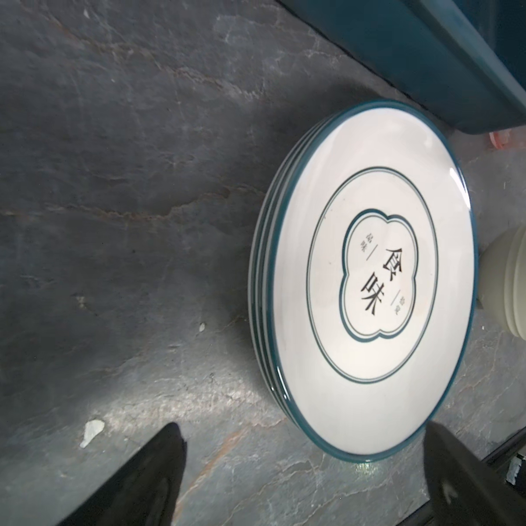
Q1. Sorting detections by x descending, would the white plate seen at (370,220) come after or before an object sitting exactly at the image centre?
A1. Before.

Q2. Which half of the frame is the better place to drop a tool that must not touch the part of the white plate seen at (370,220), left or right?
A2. Left.

